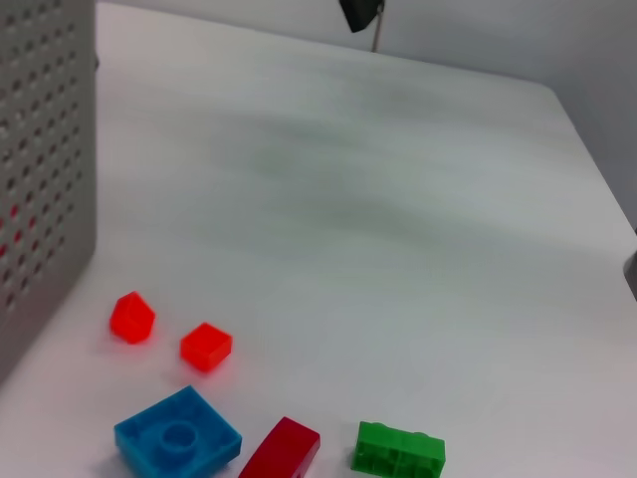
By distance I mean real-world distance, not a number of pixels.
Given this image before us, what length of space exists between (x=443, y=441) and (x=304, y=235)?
166 millimetres

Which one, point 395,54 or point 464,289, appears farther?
point 395,54

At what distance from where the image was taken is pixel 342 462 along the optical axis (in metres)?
0.23

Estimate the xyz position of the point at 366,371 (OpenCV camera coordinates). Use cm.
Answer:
(2.4, 5.7, 26.7)

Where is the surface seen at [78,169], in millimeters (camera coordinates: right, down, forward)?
(-98, -31, 257)

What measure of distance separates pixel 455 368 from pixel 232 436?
0.11m

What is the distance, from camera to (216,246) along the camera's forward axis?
0.34m

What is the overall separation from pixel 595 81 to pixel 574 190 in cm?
33.9

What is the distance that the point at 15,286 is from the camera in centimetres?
22.0

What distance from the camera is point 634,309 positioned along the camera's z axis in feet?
1.11

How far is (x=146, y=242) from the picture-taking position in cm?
33.1

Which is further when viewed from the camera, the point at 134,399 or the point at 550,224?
the point at 550,224

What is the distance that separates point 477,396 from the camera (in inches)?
10.37

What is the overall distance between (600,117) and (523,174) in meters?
0.35

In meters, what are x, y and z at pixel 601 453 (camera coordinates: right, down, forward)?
(0.116, 0.084, 0.245)

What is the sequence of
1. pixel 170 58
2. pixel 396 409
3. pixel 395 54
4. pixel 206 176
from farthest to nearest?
pixel 395 54
pixel 170 58
pixel 206 176
pixel 396 409

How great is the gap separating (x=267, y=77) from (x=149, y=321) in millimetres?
397

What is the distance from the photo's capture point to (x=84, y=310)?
0.28 m

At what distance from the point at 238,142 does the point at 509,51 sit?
0.44 meters

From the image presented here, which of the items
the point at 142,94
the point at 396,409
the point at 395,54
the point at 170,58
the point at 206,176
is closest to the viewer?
the point at 396,409

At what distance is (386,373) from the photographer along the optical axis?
0.27m

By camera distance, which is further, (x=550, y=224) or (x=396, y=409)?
(x=550, y=224)

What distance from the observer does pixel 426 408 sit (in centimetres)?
25.4
